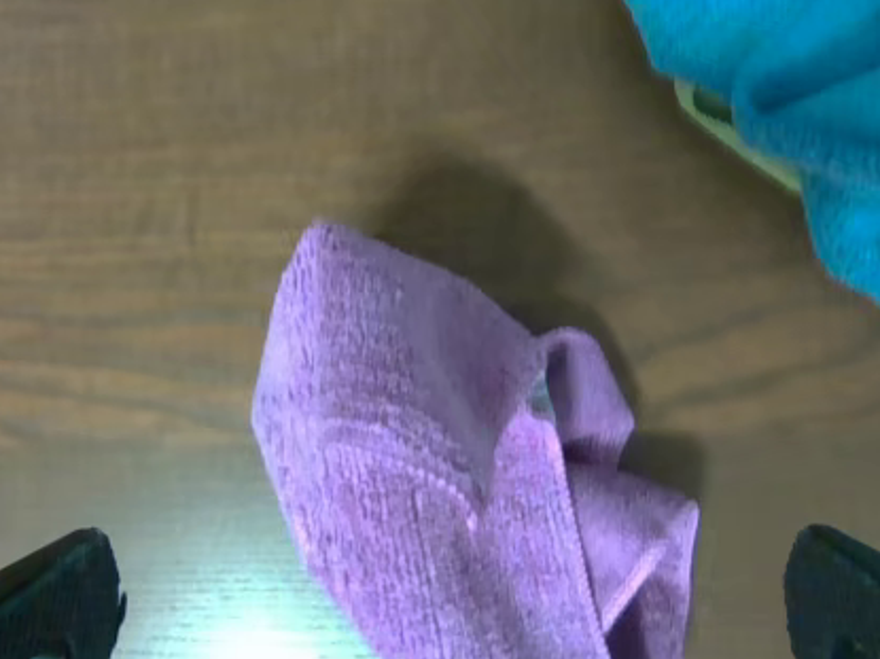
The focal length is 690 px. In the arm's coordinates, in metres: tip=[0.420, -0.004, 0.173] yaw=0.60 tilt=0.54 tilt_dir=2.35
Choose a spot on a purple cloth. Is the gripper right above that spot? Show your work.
Purple cloth: at (497, 554)
Where the gripper would land: (472, 504)
Offset right in the image ≈ 0.005 m
Offset up in the image ≈ -0.024 m
Image right, in the arm's axes = (cos(yaw), sin(yaw)) = (cos(0.60), sin(0.60)) = (0.825, 0.565)
Image up, in the arm's axes = (-sin(yaw), cos(yaw)) = (-0.565, 0.825)
Move = offset right × image right + offset up × image up = 0.005 × (0.825, 0.565) + (-0.024) × (-0.565, 0.825) = (0.018, -0.017) m
Target = tip + move = (0.420, -0.004) + (0.018, -0.017) = (0.438, -0.021) m
Length of the move = √(0.018² + (-0.017)²) = 0.025 m
Lined up (within 0.02 m)? 0.025 ≥ 0.02, so no
